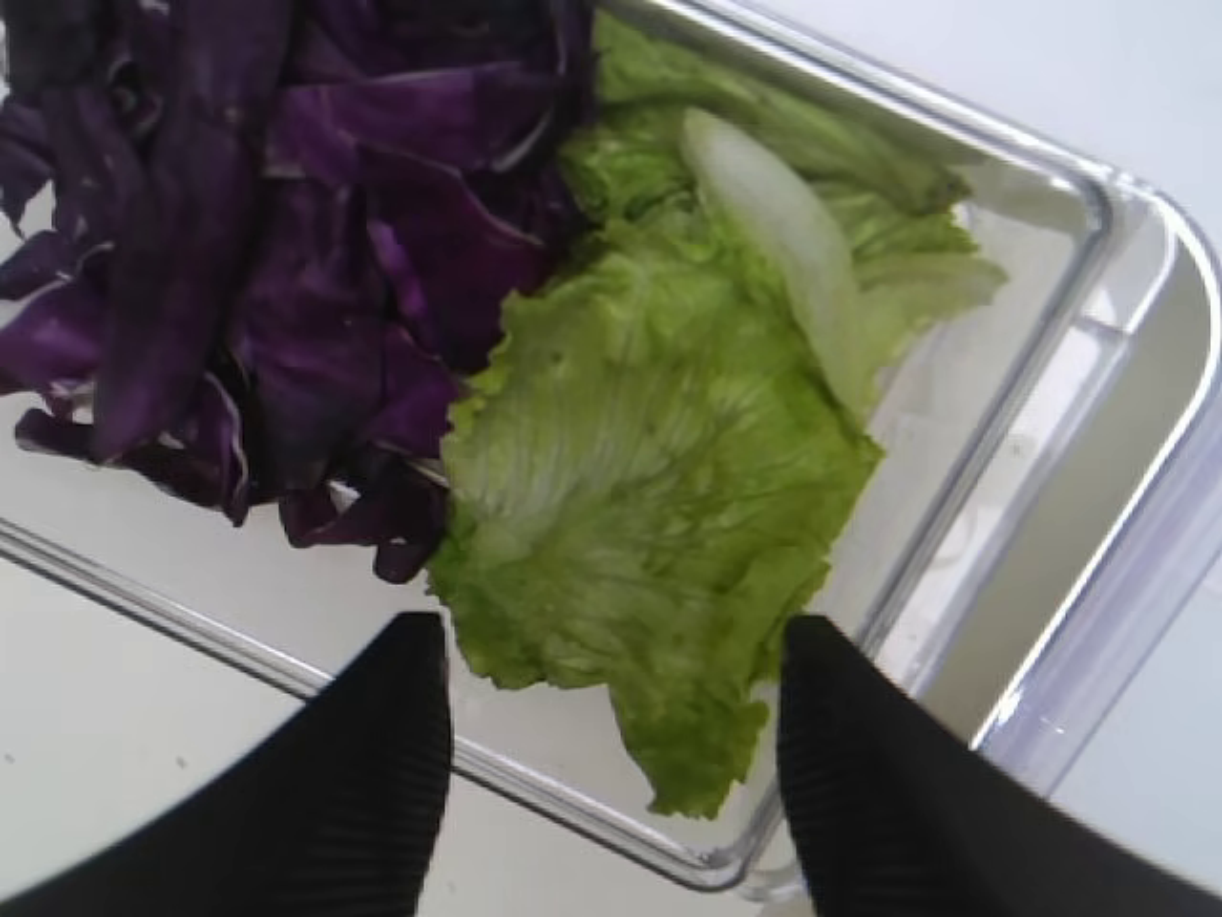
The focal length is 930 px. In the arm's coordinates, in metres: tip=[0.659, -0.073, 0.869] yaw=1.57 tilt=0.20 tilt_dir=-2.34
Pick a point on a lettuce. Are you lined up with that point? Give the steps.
Lettuce: at (650, 461)
Spot straight below the gripper: (659, 528)
Offset right in the image: about -0.002 m
Offset up in the image: about 0.012 m
Image right, in the arm's axes = (cos(yaw), sin(yaw)) = (cos(1.57), sin(1.57)) = (0.001, 1.000)
Image up, in the arm's axes = (-sin(yaw), cos(yaw)) = (-1.000, 0.001)
Move = offset right * image right + offset up * image up = -0.002 * (0.001, 1.000) + 0.012 * (-1.000, 0.001) = (-0.012, -0.002) m
New position = tip + move = (0.659, -0.073) + (-0.012, -0.002) = (0.647, -0.075) m
Length of the move = sqrt((-0.012)^2 + (-0.002)^2) = 0.012 m
Lined up (within 0.02 m)? 0.012 < 0.02, so yes
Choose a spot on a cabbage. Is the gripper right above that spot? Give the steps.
Cabbage: at (251, 251)
Spot straight below the gripper: (659, 528)
Offset right in the image: about -0.078 m
Offset up in the image: about 0.051 m
Image right, in the arm's axes = (cos(yaw), sin(yaw)) = (cos(1.57), sin(1.57)) = (0.001, 1.000)
Image up, in the arm's axes = (-sin(yaw), cos(yaw)) = (-1.000, 0.001)
Move = offset right * image right + offset up * image up = -0.078 * (0.001, 1.000) + 0.051 * (-1.000, 0.001) = (-0.051, -0.078) m
New position = tip + move = (0.659, -0.073) + (-0.051, -0.078) = (0.608, -0.151) m
Length of the move = sqrt((-0.051)^2 + (-0.078)^2) = 0.093 m
Lined up (within 0.02 m)? 0.093 >= 0.02, so no
